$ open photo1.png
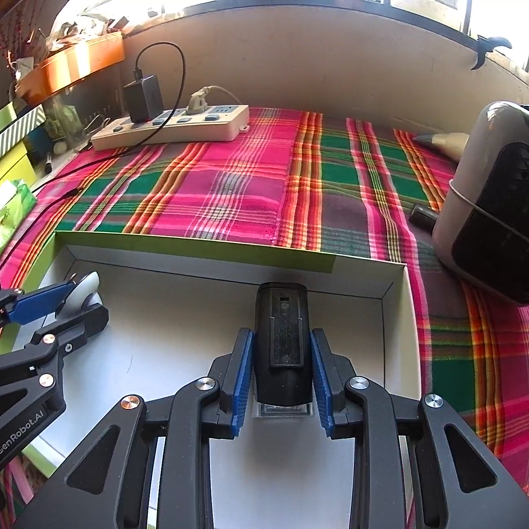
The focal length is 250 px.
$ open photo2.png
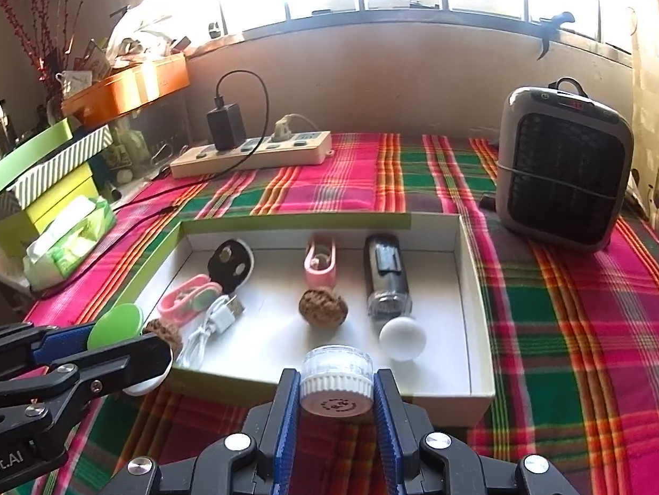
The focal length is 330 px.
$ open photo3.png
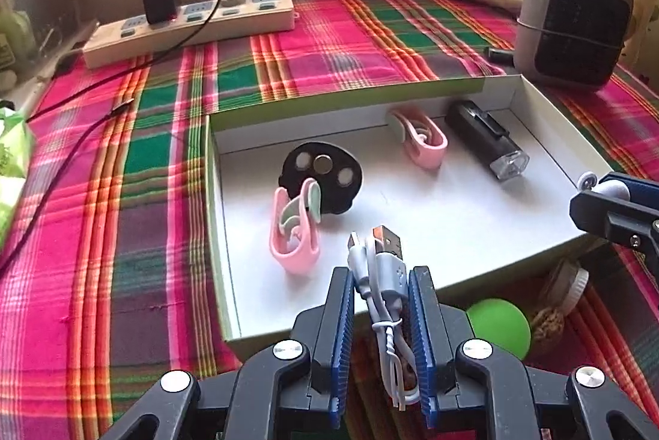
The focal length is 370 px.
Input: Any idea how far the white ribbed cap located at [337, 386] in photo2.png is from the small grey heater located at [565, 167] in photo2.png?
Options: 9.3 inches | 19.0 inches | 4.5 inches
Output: 9.3 inches
